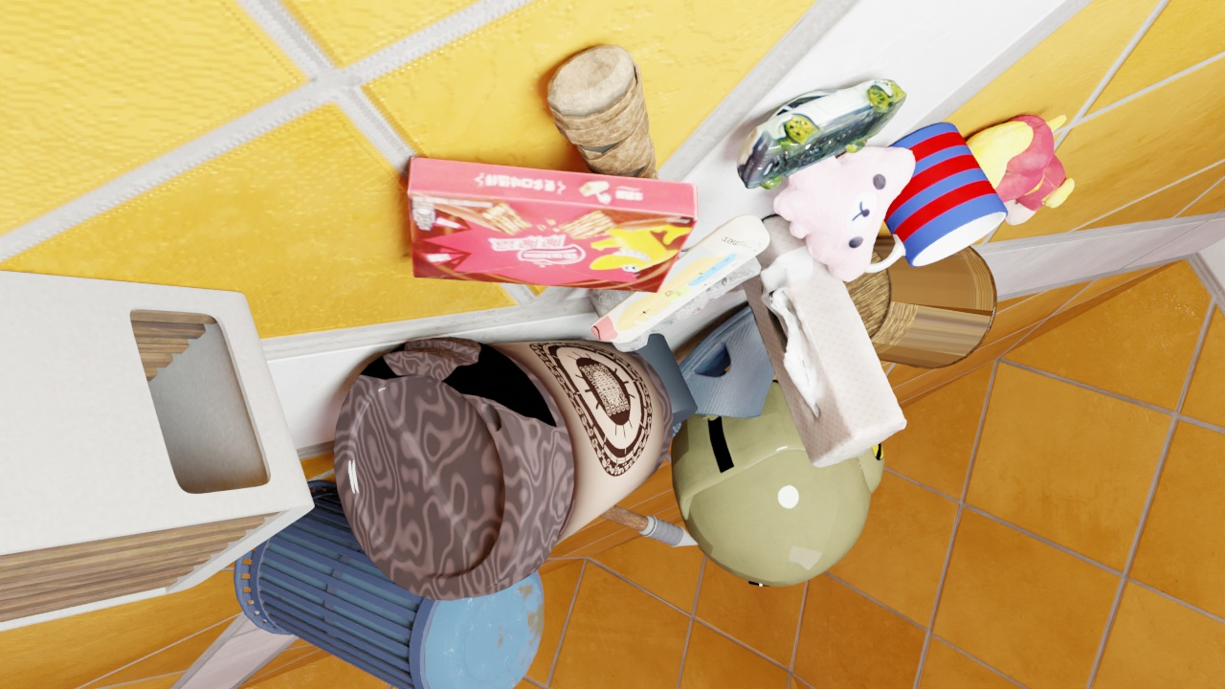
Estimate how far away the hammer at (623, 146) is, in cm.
51.2
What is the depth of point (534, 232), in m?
0.425
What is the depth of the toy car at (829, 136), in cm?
50.2
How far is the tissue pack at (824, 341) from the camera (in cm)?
65.7
